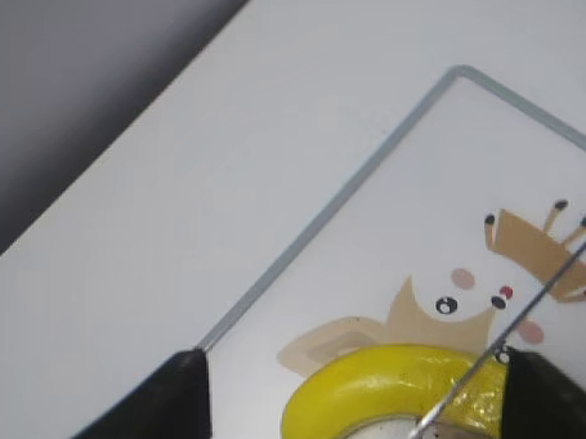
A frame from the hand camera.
the blade at (x=432, y=416) along-axis offset from the gripper tips (cm) ... 15.0
the blade at (x=432, y=416) above/below tool axis (wrist cam) (cm; use signs: + is down) ... +12.0
the banana offset from the jaw tips along pointing direction (cm) ... 15.6
the banana lateral side vs the fingertips ... right
